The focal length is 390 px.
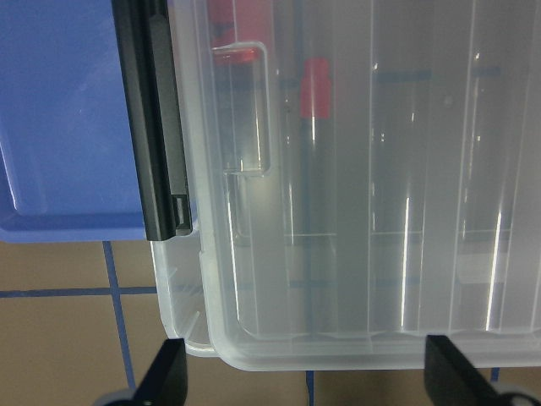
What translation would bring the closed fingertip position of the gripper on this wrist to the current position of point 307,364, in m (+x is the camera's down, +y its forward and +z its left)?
(0.051, 0.107, -0.011)

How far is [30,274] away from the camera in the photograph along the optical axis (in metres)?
0.48

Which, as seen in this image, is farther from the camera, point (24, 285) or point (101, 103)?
point (24, 285)

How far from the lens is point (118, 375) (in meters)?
0.52

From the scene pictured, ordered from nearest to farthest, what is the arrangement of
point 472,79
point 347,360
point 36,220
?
point 472,79, point 347,360, point 36,220

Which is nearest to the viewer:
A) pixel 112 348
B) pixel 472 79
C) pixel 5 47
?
pixel 472 79

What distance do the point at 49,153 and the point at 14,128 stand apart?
0.04 m

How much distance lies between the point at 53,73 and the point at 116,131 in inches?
3.40

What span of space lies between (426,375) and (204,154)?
15.3 centimetres

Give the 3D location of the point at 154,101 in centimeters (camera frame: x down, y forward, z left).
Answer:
(-6.7, 25.4, 7.7)

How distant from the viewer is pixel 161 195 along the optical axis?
0.888 ft

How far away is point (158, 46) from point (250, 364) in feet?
0.71

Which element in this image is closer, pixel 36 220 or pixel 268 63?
pixel 268 63

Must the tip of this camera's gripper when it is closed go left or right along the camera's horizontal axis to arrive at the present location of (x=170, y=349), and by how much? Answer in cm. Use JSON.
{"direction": "left", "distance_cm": 4.8}

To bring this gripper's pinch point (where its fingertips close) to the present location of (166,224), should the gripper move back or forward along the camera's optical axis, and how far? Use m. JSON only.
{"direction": "forward", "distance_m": 0.117}

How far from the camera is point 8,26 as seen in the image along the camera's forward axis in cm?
40.4

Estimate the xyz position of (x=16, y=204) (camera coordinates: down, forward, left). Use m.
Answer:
(0.000, 0.455, 0.298)

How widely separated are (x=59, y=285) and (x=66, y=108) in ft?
0.72

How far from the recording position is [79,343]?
511 millimetres

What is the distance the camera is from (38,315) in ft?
1.65

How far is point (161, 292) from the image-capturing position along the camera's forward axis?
0.986ft

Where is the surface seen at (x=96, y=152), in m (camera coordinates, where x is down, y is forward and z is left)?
(-0.058, 0.438, 0.196)

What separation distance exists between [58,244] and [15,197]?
7.2 cm

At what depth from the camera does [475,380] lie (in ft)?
0.37

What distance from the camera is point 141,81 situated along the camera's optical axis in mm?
248

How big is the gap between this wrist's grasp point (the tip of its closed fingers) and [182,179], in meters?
0.15

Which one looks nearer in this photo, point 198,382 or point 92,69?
point 92,69
